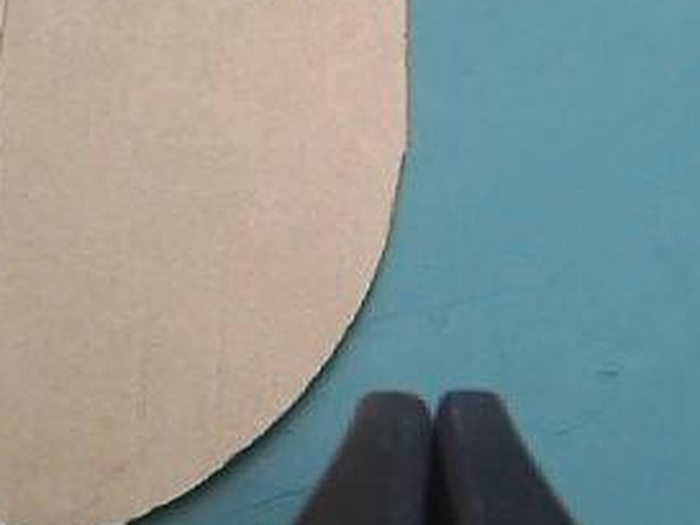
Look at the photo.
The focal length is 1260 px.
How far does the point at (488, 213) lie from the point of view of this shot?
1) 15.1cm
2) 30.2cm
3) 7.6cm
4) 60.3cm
2
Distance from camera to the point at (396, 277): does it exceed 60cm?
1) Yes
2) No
2
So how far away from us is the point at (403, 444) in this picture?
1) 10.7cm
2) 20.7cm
1
